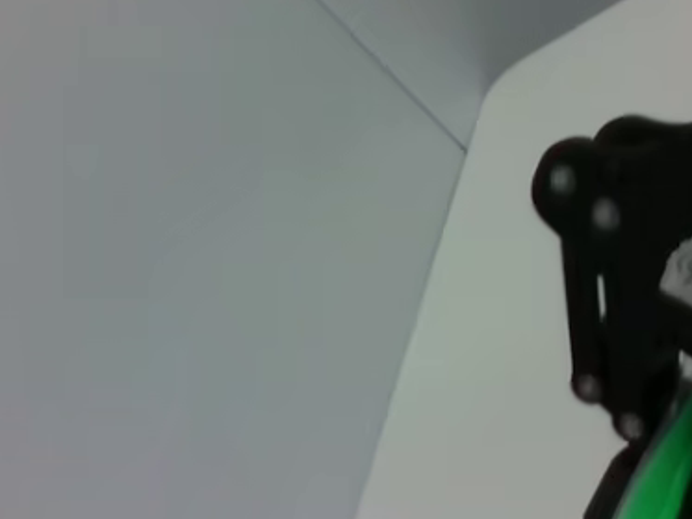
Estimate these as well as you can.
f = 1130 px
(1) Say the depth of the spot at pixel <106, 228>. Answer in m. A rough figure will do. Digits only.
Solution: 0.55
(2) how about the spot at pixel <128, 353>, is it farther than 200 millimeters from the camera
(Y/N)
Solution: Y
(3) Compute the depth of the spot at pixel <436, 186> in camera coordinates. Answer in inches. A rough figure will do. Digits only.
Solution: 31
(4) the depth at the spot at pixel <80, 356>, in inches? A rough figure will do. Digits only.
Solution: 20
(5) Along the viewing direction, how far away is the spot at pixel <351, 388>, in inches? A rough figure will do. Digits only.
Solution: 26
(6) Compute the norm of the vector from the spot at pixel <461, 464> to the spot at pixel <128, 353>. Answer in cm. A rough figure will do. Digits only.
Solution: 17
